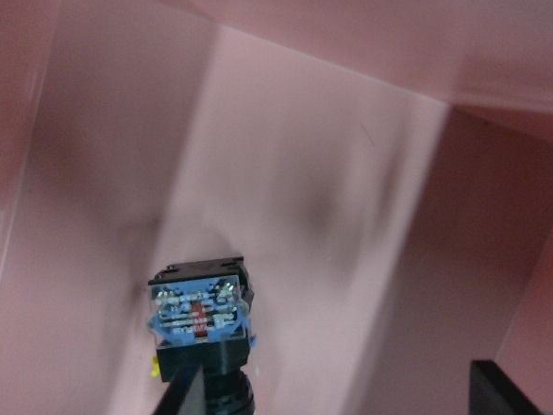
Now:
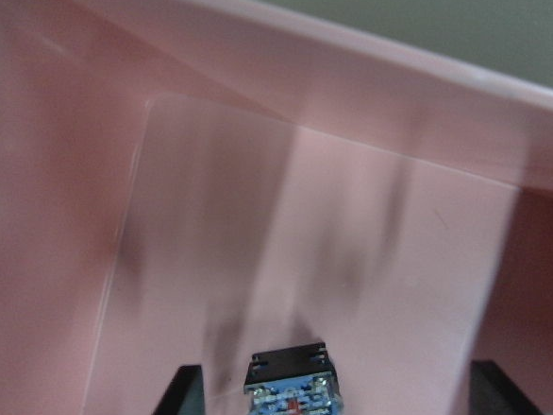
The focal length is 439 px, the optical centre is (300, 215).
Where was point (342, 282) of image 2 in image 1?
[263, 195]
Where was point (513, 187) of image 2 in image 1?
[443, 104]
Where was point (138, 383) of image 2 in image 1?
[48, 290]
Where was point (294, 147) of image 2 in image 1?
[216, 48]
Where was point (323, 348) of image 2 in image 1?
[239, 261]
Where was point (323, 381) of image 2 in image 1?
[230, 286]
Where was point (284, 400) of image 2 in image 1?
[188, 302]
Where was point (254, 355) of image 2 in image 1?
[169, 266]
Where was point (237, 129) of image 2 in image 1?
[155, 24]
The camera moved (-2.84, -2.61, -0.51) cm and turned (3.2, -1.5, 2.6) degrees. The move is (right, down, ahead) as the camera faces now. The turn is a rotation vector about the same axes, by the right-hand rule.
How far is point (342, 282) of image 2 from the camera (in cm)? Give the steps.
Same point in image 1: (263, 195)
Lens distortion: small
Corrected for the turn = (263, 195) rotated by (-3.2, 1.5, -2.6) degrees = (274, 221)
Disparity in x = 274 − 342 = -68 px
Pixels from centre = 274 − 300 = -26 px
Depth = (focal length × move right − pixels from centre × move ahead) ÷ disparity = (439 × (-2.84) − (-26) × (-0.51)) ÷ (-68) = (-1246.76 − 13.26) ÷ (-68) = -1260.02 ÷ (-68) = 18.5 cm
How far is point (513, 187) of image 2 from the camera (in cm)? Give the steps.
Same point in image 1: (443, 104)
Lens distortion: small
Corrected for the turn = (443, 104) rotated by (-3.2, 1.5, -2.6) degrees = (449, 122)
Disparity in y = 122 − 187 = -65 px
Pixels from centre = 122 − 215 = -93 px
Depth = (focal length × move down − pixels from centre × move ahead) ÷ disparity = (439 × (-2.61) − (-93) × (-0.51)) ÷ (-65) = (-1145.79 − 47.43) ÷ (-65) = -1193.22 ÷ (-65) = 18.4 cm
